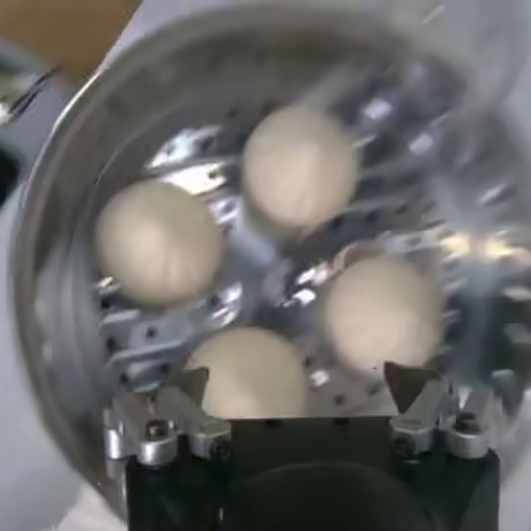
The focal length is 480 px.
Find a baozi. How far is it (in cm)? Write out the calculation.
Position in the image: (156, 240)
Edge pixels: (100, 216), (213, 272)
Apparent size = sqrt((213 - 100)^2 + (272 - 216)^2) = 126 px
Physical size: about 7.1 cm
Depth = focal length * physical size / apparent size = 480 * 7.1 / 126 = 27.0 cm
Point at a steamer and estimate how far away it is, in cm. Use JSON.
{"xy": [68, 218], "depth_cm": 27.5}
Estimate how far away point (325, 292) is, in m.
0.316
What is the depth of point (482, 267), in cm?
31.9
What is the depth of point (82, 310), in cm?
29.0
